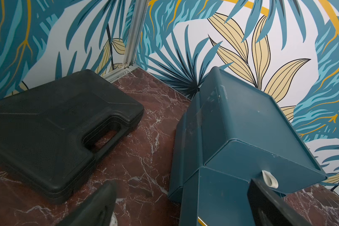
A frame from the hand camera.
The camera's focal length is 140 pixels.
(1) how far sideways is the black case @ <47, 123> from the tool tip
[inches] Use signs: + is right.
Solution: -9.2
